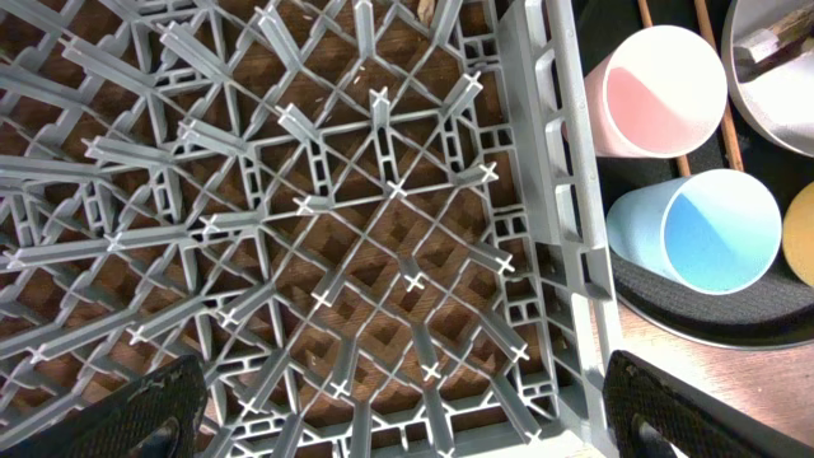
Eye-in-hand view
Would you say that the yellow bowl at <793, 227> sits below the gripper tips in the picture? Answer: No.
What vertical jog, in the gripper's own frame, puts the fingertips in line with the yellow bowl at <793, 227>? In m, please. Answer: You'd move 0.069 m down.
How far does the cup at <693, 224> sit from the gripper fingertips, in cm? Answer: I estimate 29.2 cm.
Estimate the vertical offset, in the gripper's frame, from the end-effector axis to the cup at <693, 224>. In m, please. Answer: It's 0.055 m down in the gripper's frame.
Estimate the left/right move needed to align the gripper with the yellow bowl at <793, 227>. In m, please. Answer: Best guess: 0.306 m right.
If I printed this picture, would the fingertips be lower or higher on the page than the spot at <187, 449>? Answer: The fingertips are higher in the picture.
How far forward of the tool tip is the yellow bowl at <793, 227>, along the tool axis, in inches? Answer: Approximately 8.8 in.
